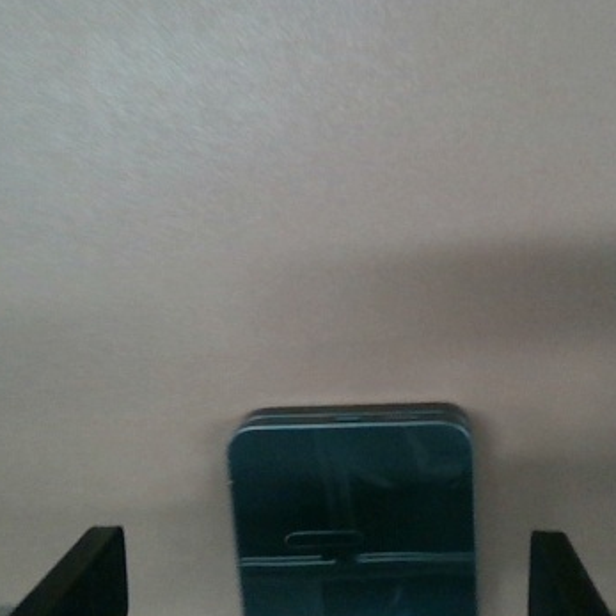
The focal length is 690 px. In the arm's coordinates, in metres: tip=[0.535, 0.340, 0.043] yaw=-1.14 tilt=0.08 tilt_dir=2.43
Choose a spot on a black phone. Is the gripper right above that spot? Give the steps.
Black phone: at (352, 544)
Where the gripper would land: (348, 488)
Gap right in the picture ≈ 0.001 m
Gap up in the picture ≈ -0.017 m
Picture right, in the arm's axes = (cos(yaw), sin(yaw)) = (cos(-1.14), sin(-1.14)) = (0.418, -0.909)
Picture up, in the arm's axes = (-sin(yaw), cos(yaw)) = (0.909, 0.418)
Move = gap right · picture right + gap up · picture up = 0.001 · (0.418, -0.909) + (-0.017) · (0.909, 0.418) = (-0.015, -0.008) m
New position = tip + move = (0.535, 0.340) + (-0.015, -0.008) = (0.520, 0.332) m
Length of the move = √((-0.015)² + (-0.008)²) = 0.017 m
Lined up (within 0.02 m)? 0.017 < 0.02, so yes
